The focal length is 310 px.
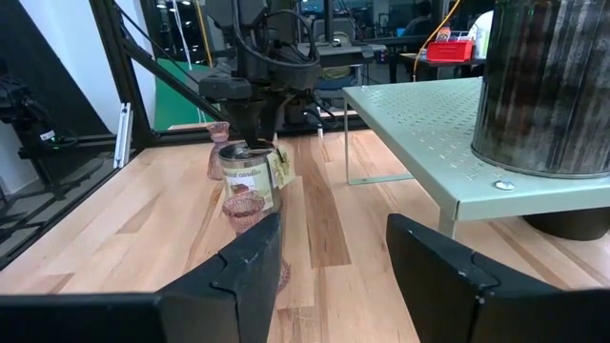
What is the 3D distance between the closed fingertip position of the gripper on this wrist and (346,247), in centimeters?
26.0

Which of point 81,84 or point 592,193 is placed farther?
point 81,84

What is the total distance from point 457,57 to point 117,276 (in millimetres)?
2345

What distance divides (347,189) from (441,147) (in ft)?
0.914

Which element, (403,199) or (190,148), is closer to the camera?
(403,199)

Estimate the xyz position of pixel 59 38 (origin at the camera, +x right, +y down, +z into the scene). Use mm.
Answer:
(-1989, -1082, 2454)

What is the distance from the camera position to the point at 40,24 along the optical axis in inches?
92.30

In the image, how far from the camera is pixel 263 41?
35.3 cm

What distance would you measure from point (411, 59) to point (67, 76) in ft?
8.971

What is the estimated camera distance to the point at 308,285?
1.017 feet

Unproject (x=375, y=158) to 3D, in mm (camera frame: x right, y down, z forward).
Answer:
(127, -28, 582)

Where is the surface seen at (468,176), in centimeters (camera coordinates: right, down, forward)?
(8.9, 0.2, 17.0)

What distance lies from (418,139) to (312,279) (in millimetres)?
178

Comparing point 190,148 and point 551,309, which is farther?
point 190,148

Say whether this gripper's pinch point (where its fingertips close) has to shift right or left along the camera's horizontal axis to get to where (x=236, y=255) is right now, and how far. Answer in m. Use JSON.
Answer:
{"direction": "left", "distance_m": 0.027}

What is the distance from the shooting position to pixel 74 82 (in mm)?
2560

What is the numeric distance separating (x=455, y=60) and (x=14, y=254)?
2373 mm

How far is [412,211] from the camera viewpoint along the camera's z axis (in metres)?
0.414

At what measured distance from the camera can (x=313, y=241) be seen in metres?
0.373

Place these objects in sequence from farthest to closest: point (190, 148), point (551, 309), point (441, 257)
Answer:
point (190, 148) > point (441, 257) > point (551, 309)

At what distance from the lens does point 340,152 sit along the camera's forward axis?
0.619 meters

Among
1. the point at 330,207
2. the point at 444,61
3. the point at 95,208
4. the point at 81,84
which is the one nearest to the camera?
the point at 330,207

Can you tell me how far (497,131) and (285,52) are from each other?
26.0 cm

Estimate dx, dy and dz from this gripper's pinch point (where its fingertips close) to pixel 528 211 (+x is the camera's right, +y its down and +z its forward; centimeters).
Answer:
(10.1, 0.0, 4.5)

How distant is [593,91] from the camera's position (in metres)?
0.142

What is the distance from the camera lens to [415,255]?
0.274ft

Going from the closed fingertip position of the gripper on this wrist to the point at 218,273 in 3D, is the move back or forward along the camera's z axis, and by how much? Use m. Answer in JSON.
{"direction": "back", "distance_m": 0.045}
